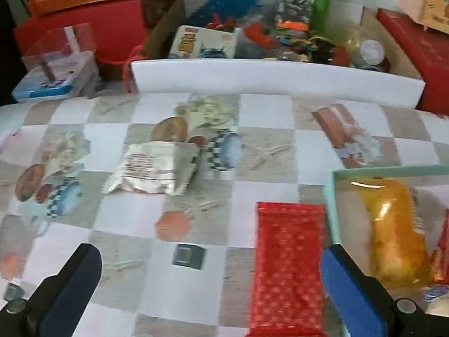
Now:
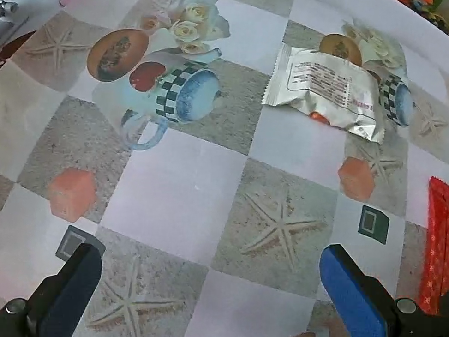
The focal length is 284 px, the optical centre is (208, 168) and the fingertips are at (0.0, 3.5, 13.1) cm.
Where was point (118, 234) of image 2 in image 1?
[30, 283]
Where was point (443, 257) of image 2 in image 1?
[271, 269]
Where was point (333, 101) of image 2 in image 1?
[141, 177]
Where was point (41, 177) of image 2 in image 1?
out of view
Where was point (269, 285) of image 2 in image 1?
[104, 305]
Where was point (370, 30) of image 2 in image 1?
[205, 99]
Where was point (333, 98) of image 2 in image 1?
[141, 175]
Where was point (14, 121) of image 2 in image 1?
out of view
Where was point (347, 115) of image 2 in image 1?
[152, 183]
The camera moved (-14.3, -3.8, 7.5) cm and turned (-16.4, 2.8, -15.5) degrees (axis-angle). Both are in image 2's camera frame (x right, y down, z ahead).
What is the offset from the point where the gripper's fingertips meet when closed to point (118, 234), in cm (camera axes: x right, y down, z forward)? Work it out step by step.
Match in image 1: (30, 283)
Lens distortion: too large to triangulate
Depth ≈ 14.0 cm
Right of the camera ≈ -4.7 cm
Down from the camera ≈ 3.4 cm
From the fingertips = (right, down, depth) - fingertips = (-4.7, 3.4, 14.0) - (0.0, 3.5, 13.1) = (-4.7, -0.1, 0.9) cm
Between the fingers? maybe
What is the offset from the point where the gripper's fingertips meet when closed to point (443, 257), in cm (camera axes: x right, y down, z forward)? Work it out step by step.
Match in image 1: (271, 269)
Lens distortion: too large to triangulate
Depth ≈ 14.3 cm
Right of the camera ≈ 16.7 cm
Down from the camera ≈ 6.3 cm
From the fingertips = (right, down, depth) - fingertips = (16.7, 6.3, 14.3) - (0.0, 3.5, 13.1) = (16.7, 2.8, 1.2) cm
Between the fingers? no
